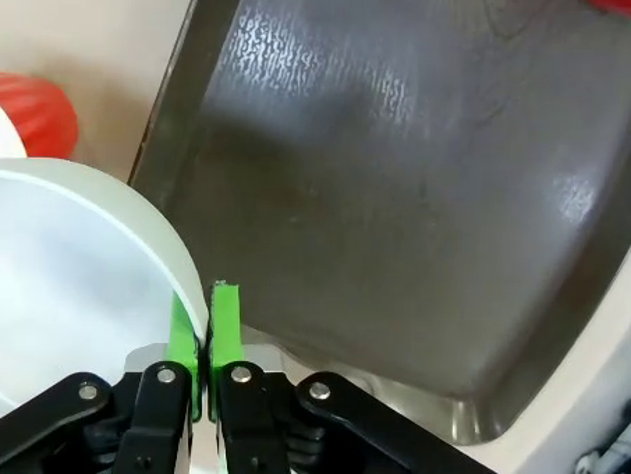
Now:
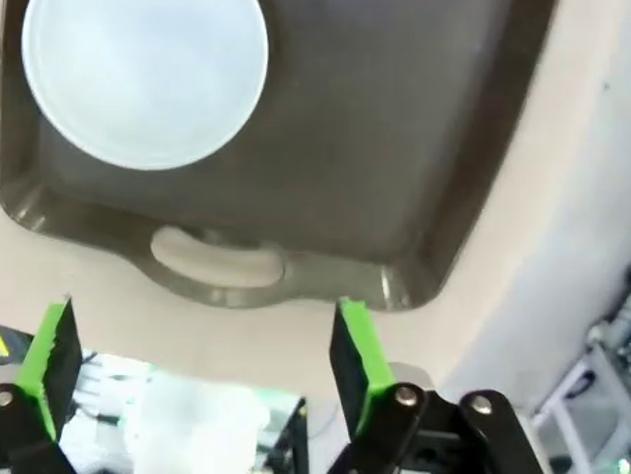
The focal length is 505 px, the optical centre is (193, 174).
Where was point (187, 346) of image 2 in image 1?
hidden
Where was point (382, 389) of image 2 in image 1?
on the gripper
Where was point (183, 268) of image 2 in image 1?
hidden
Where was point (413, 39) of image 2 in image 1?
[539, 197]
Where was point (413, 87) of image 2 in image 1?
[529, 241]
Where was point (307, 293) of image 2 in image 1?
hidden
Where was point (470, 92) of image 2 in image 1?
[574, 250]
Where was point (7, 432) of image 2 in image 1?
on the gripper
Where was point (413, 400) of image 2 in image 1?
on the gripper
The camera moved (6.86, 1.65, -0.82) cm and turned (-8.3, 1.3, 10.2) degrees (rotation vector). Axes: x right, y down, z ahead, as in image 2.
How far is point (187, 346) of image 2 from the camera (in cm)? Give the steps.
Same point in image 1: hidden, so can't triangulate
Estimated depth ≈ 36.7 cm
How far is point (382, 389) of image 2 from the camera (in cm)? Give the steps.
Same point in image 1: it moves with the camera, so can't triangulate
Estimated depth ≈ 9.7 cm
